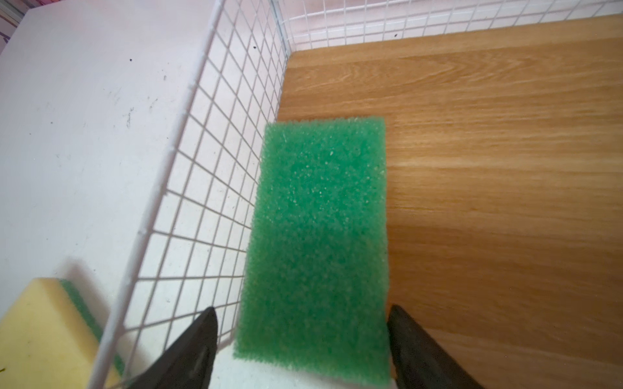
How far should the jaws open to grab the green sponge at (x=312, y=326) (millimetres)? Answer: about 66 millimetres
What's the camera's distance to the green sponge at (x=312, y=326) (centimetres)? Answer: about 10 centimetres
